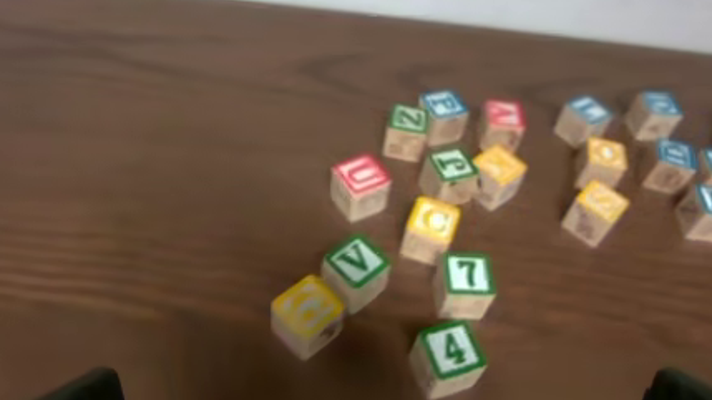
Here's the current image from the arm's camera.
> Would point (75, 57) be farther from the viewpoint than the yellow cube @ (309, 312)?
Yes
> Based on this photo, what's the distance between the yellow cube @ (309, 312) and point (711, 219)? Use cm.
30.2
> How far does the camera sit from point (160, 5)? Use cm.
52.5
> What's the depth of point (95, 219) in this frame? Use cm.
36.1
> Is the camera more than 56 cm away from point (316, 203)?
No
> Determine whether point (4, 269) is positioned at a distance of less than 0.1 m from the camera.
No
